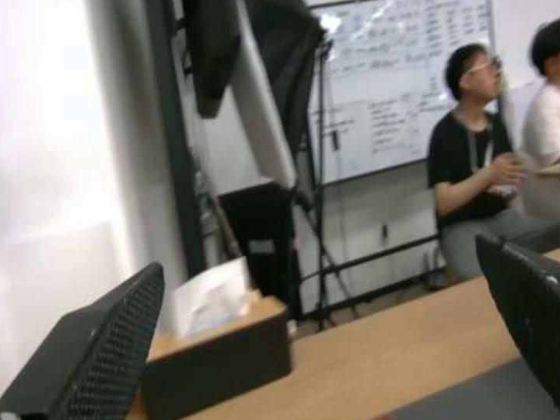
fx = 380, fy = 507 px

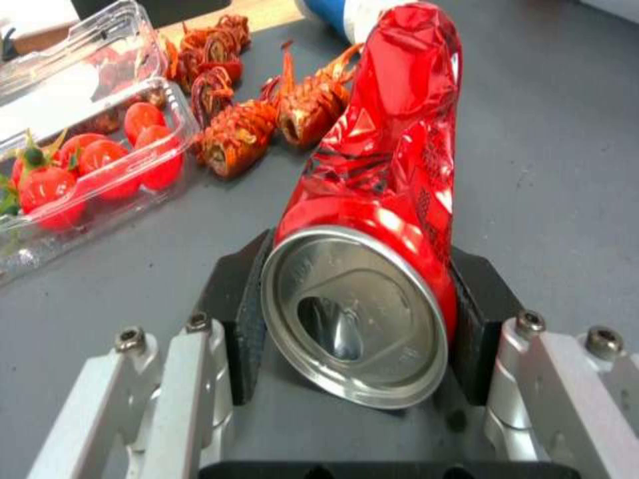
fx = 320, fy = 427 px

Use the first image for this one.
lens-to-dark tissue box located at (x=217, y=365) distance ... 546 millimeters
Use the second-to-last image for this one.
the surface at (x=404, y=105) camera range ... 2589 millimeters
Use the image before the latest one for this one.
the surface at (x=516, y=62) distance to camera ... 2910 millimeters
